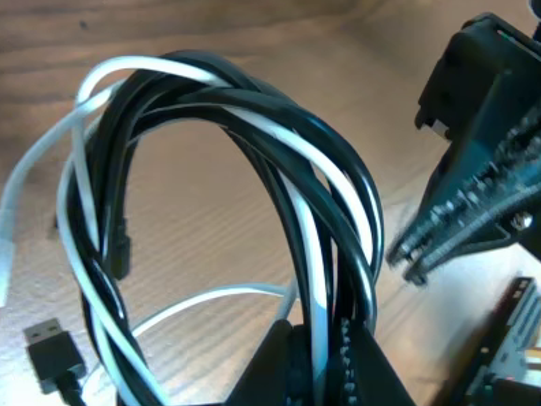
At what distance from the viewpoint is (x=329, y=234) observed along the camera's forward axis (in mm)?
91

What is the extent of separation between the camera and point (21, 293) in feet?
0.786

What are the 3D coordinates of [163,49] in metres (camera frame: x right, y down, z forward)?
(-0.069, -0.099, 0.294)

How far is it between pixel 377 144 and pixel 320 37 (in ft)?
0.371

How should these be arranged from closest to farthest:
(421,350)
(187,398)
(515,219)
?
1. (515,219)
2. (187,398)
3. (421,350)

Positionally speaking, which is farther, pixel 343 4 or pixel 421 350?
pixel 421 350

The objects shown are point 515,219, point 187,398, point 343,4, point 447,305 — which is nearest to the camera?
point 515,219

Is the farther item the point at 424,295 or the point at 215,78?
the point at 424,295

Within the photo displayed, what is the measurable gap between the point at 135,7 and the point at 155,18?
1.3 cm

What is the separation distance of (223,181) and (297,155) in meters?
0.226

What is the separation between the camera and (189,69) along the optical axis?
101 millimetres

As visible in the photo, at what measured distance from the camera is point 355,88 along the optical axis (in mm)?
406

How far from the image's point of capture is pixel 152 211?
28.3cm

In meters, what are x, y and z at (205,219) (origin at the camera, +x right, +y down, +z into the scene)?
(-0.042, 0.011, 0.304)

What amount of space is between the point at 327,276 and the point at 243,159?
0.799 ft

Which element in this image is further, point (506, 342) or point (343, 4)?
point (506, 342)

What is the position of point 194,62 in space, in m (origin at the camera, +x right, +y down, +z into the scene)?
(-0.017, -0.033, 0.105)

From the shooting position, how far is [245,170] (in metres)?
0.326

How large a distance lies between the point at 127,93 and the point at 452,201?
0.100 metres

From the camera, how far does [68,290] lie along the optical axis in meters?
0.253

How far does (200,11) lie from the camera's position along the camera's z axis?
0.312 metres

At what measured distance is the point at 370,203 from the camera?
97 mm

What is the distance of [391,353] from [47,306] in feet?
0.971
